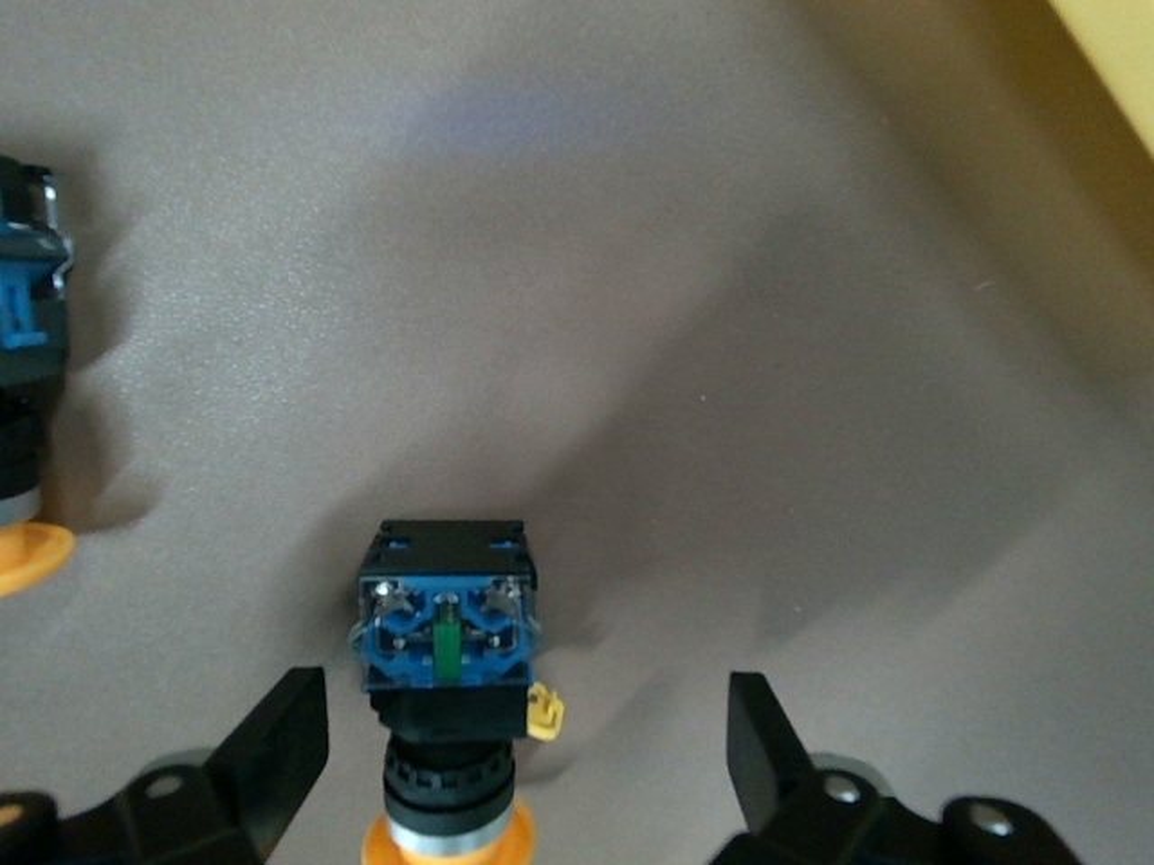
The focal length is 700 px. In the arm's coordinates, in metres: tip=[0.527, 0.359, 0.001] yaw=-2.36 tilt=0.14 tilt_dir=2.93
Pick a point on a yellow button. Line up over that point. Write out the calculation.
Yellow button: at (444, 694)
Spot straight below the gripper: (535, 689)
Error right in the image ≈ -0.018 m
Error up in the image ≈ 0.014 m
Image right, in the arm's axes = (cos(yaw), sin(yaw)) = (cos(-2.36), sin(-2.36)) = (-0.710, -0.704)
Image up, in the arm's axes = (-sin(yaw), cos(yaw)) = (0.704, -0.710)
Move = error right × image right + error up × image up = -0.018 × (-0.710, -0.704) + 0.014 × (0.704, -0.710) = (0.023, 0.003) m
Goal = tip + move = (0.527, 0.359) + (0.023, 0.003) = (0.550, 0.362) m
Length of the move = √(0.023² + 0.003²) = 0.023 m
Already lined up (within 0.02 m)? 0.023 ≥ 0.02, so no
